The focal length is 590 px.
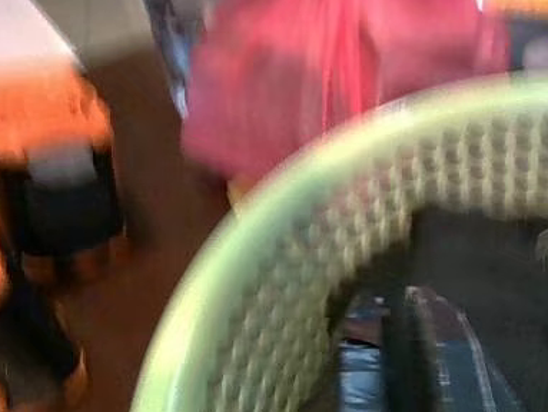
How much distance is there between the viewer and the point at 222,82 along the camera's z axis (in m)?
0.313

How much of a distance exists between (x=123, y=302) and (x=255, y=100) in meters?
0.118

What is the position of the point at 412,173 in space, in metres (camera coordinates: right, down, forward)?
(0.056, -0.013, 0.229)

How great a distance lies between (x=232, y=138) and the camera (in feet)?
1.020

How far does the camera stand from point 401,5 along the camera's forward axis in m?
0.276

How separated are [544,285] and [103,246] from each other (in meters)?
0.206

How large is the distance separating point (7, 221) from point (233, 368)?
0.482ft

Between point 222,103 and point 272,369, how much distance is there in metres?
0.157

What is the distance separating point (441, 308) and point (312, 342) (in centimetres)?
14.3

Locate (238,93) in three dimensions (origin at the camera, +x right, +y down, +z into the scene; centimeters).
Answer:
(-1.8, -5.8, 30.7)

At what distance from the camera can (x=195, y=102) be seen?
0.324 meters

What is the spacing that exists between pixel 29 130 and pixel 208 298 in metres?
0.137

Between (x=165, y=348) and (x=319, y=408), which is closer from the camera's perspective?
(x=319, y=408)

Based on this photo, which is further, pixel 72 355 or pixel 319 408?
pixel 72 355

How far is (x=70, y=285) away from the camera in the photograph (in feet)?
0.976

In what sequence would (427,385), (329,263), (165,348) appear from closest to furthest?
(427,385)
(165,348)
(329,263)

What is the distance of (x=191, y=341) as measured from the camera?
0.165 meters

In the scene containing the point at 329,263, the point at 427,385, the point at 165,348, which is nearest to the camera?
the point at 427,385

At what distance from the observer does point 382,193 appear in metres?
0.226

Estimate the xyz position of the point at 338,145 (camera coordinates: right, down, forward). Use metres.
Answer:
(0.024, -0.023, 0.217)

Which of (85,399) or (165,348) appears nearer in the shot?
(165,348)

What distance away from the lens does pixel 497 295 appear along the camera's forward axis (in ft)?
0.619

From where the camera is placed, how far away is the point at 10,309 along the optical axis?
218 mm
